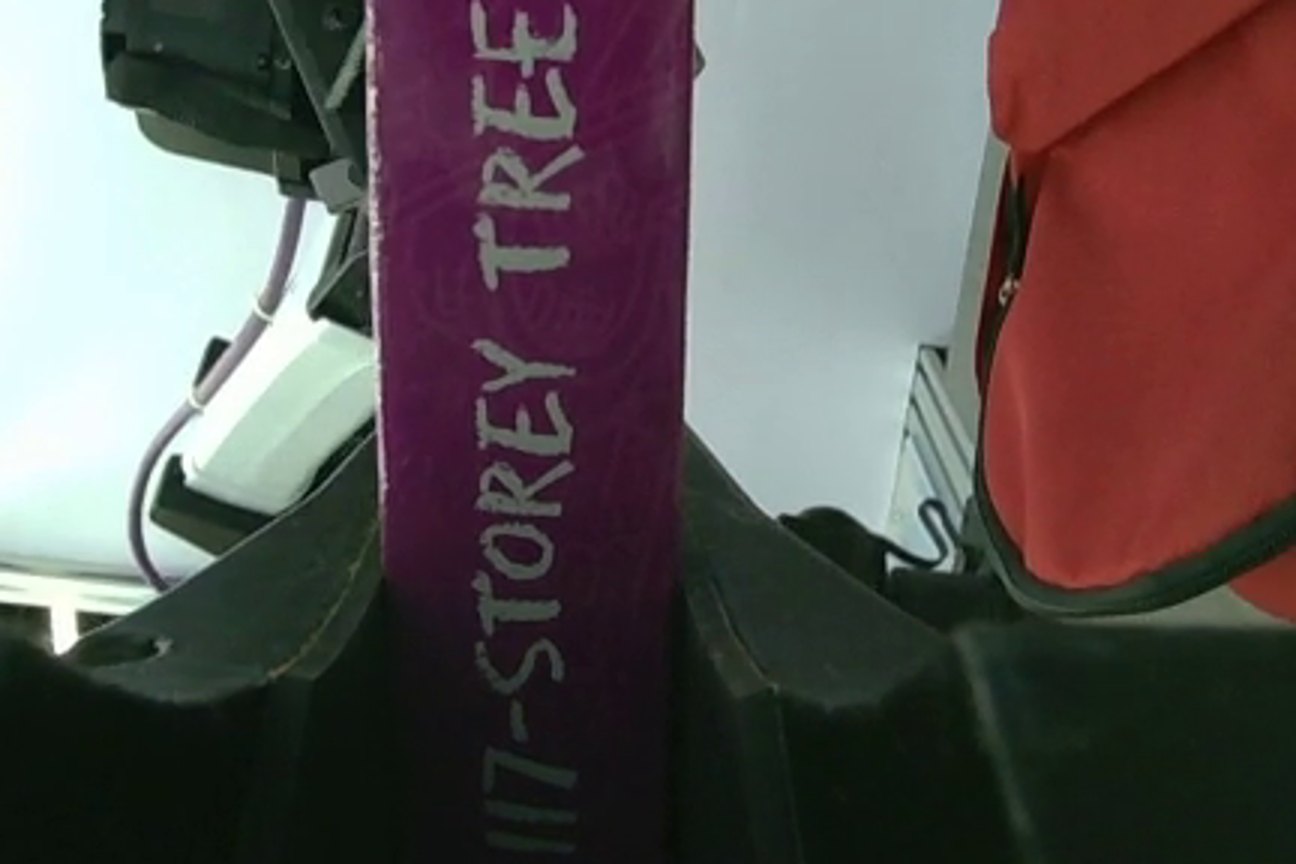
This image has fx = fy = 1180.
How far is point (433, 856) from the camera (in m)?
0.094
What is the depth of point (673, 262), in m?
0.084
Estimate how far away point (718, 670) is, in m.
0.068
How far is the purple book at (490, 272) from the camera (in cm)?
8.4
